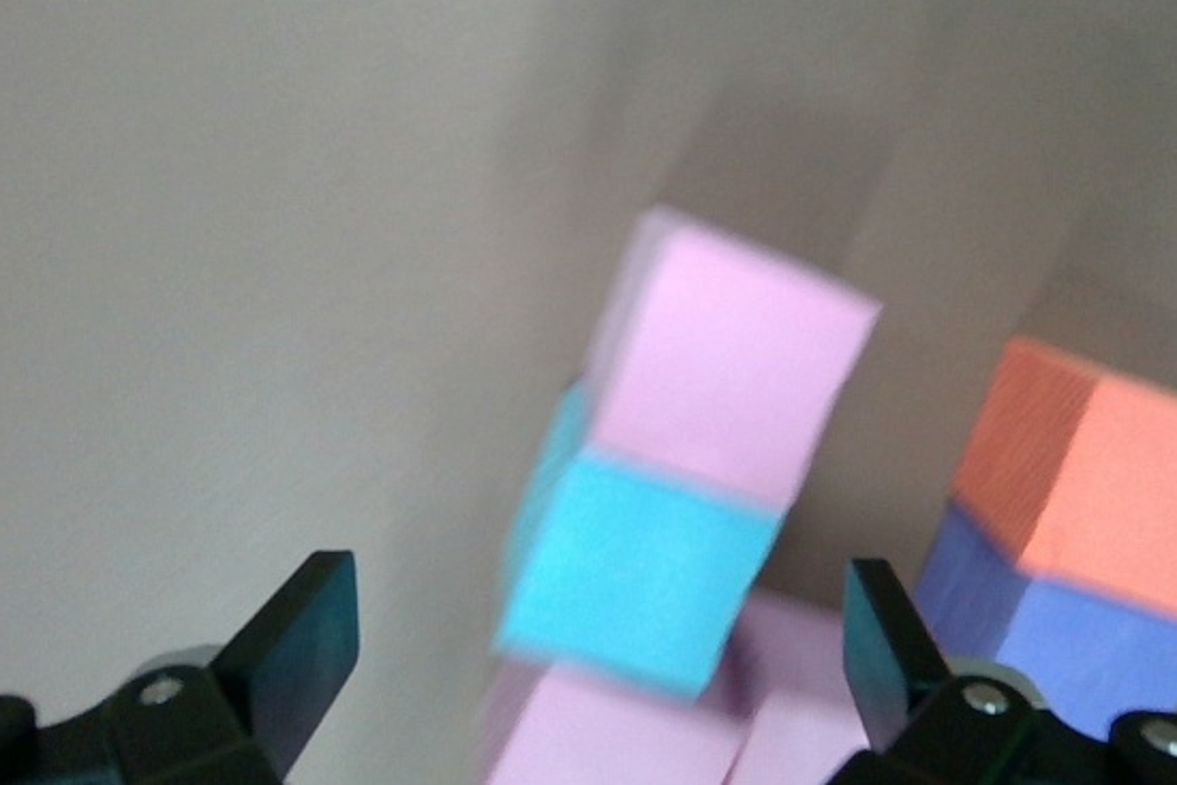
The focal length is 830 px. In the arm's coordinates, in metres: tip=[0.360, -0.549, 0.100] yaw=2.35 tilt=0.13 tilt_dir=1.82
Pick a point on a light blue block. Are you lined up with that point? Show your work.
Light blue block: pixel (636, 567)
Going straight down, the gripper lands at: (592, 493)
Gap right in the picture ≈ 0.011 m
Gap up in the picture ≈ -0.022 m
Picture right, in the arm's axes = (cos(yaw), sin(yaw)) = (cos(2.35), sin(2.35)) = (-0.703, 0.711)
Picture up, in the arm's axes = (-sin(yaw), cos(yaw)) = (-0.711, -0.703)
Move = gap right × picture right + gap up × picture up = 0.011 × (-0.703, 0.711) + (-0.022) × (-0.711, -0.703) = (0.008, 0.023) m
Goal = tip + move = (0.360, -0.549) + (0.008, 0.023) = (0.368, -0.526) m
Distance to move = √(0.008² + 0.023²) = 0.024 m
Lined up (within 0.02 m)? 0.024 ≥ 0.02, so no
